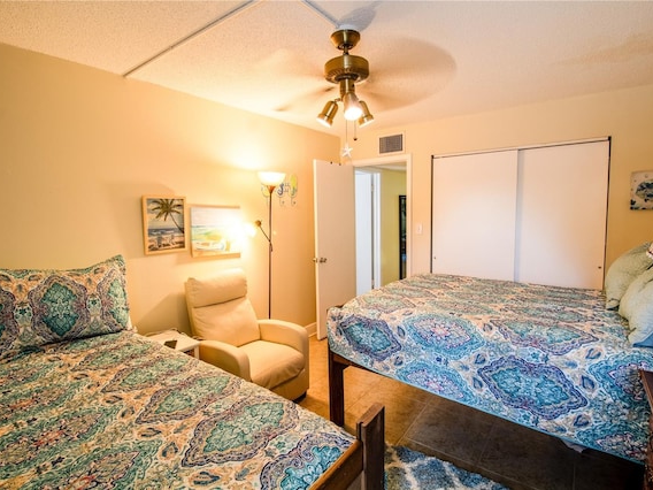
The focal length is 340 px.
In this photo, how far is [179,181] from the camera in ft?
8.98

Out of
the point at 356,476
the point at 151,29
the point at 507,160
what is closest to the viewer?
the point at 356,476

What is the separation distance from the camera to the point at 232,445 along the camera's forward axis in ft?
3.43

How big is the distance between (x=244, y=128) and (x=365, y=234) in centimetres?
290

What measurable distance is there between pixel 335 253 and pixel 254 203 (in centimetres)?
113

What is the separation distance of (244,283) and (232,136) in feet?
4.47

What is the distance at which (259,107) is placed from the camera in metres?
3.11

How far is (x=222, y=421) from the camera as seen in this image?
3.81ft

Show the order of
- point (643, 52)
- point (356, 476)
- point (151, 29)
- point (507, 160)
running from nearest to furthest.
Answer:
1. point (356, 476)
2. point (151, 29)
3. point (643, 52)
4. point (507, 160)

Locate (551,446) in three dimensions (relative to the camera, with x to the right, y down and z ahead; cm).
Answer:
(135, 122, 209)

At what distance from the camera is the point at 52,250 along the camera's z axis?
6.89 ft

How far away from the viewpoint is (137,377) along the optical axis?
4.80 ft

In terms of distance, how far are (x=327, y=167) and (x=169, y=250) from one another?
1895 mm

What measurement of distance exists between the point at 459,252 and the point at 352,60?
8.14 feet

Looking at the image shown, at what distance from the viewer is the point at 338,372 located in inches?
88.6

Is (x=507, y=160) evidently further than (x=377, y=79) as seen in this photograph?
Yes

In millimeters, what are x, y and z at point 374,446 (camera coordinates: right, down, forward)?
(161, 688, 1159)

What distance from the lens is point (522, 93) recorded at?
294 centimetres

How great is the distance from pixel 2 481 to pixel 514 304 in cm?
245

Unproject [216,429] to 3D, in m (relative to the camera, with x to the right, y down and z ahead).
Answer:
(-0.37, 0.62, 1.12)

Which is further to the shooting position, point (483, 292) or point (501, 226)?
point (501, 226)

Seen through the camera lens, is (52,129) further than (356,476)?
Yes

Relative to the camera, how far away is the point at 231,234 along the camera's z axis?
10.2 feet
